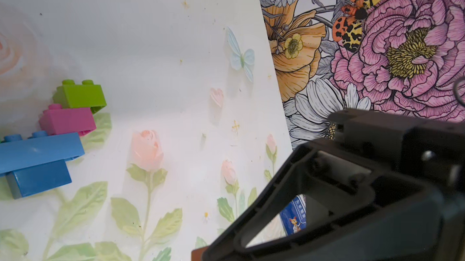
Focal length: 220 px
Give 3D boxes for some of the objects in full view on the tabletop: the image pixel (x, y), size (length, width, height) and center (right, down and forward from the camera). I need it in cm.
- pink toy brick: [55, 120]; [3.3, 2.4, 3.2]; [-15.1, -0.4, 20.6] cm

